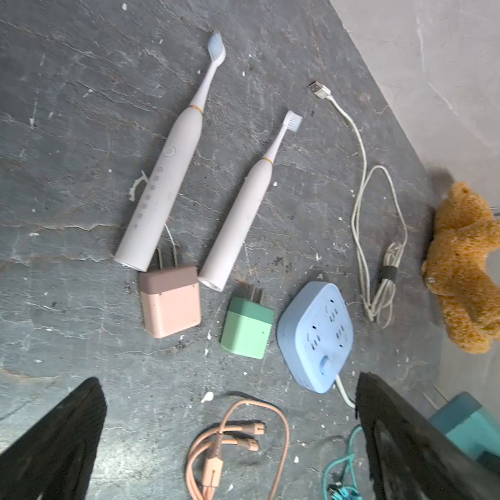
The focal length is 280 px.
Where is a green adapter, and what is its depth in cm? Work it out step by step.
Location: (246, 328)
Endpoints: (224, 321), (269, 335)
Apparent size = √((269 - 224)² + (335 - 321)²) = 47 px
Physical size ≈ 4.5 cm
Distance = focal length × physical size / apparent size = 280 × 4.5 / 47 = 26.8 cm
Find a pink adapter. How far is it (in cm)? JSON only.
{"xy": [170, 302], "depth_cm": 20.9}
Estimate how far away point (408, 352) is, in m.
0.529
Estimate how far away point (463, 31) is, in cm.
40.3
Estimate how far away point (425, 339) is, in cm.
58.1
